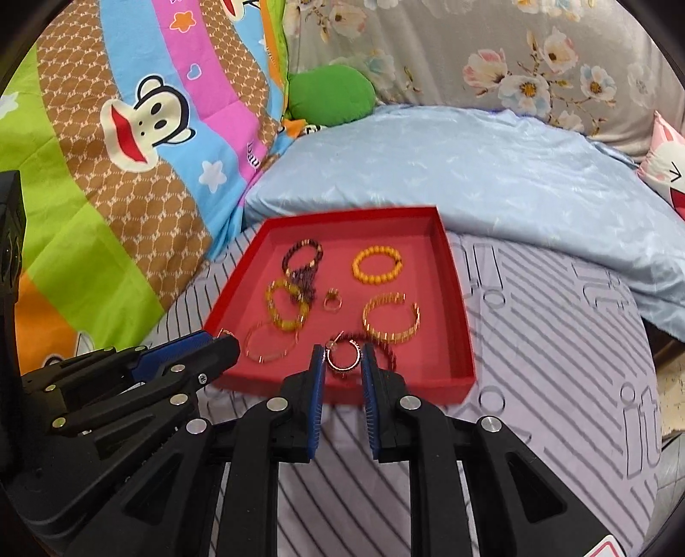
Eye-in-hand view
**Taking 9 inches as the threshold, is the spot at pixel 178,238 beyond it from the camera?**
Yes.

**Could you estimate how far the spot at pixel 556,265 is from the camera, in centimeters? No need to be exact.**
27 centimeters.

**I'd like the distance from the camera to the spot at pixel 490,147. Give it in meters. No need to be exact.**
0.51 meters.

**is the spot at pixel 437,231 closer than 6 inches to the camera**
No.

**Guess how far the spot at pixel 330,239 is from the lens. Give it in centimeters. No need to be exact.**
38 centimeters.

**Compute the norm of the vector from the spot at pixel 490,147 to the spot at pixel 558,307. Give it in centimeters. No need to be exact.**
47 centimeters.

